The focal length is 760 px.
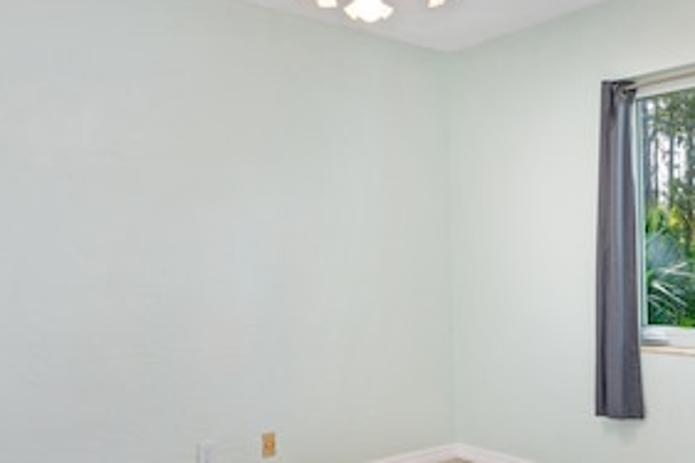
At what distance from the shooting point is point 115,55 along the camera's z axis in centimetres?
351

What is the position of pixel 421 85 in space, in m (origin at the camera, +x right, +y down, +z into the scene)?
(0.46, -0.88, 4.64)

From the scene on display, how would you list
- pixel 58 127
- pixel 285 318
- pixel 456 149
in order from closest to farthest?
pixel 58 127 → pixel 285 318 → pixel 456 149

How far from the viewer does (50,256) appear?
10.8 feet

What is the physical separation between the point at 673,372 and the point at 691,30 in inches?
62.2

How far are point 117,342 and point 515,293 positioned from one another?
2.15 meters

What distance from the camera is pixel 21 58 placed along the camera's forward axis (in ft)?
10.7

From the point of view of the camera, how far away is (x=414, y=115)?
15.0 ft

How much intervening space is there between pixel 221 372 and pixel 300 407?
1.64ft

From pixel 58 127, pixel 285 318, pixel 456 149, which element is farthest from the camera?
pixel 456 149

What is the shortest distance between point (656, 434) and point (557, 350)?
27.5 inches

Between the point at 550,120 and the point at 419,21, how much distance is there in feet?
2.92

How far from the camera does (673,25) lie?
350 cm

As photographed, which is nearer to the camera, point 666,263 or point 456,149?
point 666,263

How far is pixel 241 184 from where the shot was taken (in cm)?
385

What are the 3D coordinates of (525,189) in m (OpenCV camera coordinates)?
(1.01, -0.23, 4.23)

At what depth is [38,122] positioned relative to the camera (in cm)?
330

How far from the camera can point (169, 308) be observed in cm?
359

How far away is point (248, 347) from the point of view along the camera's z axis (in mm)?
3828

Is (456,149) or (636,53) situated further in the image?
(456,149)

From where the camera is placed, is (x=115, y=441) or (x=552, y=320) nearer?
(x=115, y=441)

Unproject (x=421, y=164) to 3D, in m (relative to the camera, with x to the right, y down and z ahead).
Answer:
(0.46, -0.40, 4.60)

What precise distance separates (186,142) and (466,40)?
5.93 ft
